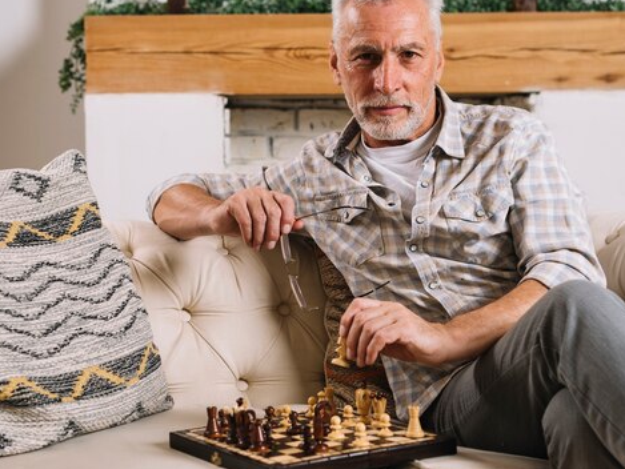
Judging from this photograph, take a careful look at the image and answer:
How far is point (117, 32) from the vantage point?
3.67 m

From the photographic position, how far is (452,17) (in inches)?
147

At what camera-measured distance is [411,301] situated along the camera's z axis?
1.79 metres

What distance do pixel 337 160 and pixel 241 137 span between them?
2072mm

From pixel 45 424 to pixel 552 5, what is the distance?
2.92 m

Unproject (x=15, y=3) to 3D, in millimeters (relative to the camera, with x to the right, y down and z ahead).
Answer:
(-1140, -887, 4076)

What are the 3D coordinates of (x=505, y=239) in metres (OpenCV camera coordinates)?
(0.32, 0.01, 1.80)

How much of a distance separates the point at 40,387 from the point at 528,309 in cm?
71

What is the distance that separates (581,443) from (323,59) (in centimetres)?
249

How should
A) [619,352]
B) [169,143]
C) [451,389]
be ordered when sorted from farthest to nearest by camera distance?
[169,143] > [451,389] > [619,352]

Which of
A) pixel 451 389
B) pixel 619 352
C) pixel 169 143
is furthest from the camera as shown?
pixel 169 143

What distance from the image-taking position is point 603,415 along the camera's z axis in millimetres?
1328

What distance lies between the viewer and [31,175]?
172 cm

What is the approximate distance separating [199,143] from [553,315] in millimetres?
2474

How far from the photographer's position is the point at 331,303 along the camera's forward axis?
1.89 meters

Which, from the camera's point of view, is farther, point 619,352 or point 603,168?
point 603,168

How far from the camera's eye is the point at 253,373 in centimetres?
190

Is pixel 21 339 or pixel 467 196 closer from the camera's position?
pixel 21 339

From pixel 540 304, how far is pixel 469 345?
170 mm

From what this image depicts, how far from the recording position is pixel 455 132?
1.86 metres

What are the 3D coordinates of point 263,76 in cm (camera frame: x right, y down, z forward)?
(-17, -55, 370)

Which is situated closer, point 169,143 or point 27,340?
point 27,340

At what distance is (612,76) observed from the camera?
3.84 metres
